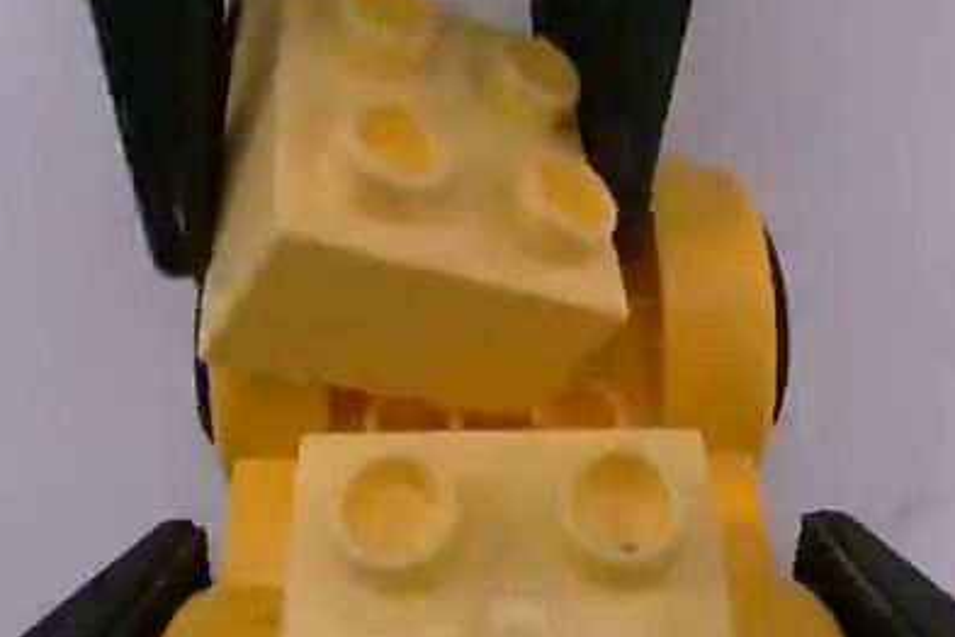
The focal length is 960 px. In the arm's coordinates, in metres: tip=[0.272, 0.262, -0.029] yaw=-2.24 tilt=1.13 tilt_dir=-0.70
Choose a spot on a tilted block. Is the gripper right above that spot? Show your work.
Tilted block: pixel (402, 176)
Going straight down, the gripper lands at: (512, 572)
Offset right in the image ~ -0.011 m
Offset up in the image ~ 0.020 m
Image right, in the arm's axes = (cos(yaw), sin(yaw)) = (cos(-2.24), sin(-2.24)) = (-0.620, -0.784)
Image up, in the arm's axes = (-sin(yaw), cos(yaw)) = (0.784, -0.620)
Move = offset right * image right + offset up * image up = -0.011 * (-0.620, -0.784) + 0.020 * (0.784, -0.620) = (0.022, -0.004) m
Goal = tip + move = (0.272, 0.262) + (0.022, -0.004) = (0.294, 0.258) m
Length of the move = sqrt(0.022**2 + (-0.004)**2) = 0.022 m
Lined up (within 0.02 m)? 0.022 >= 0.02, so no
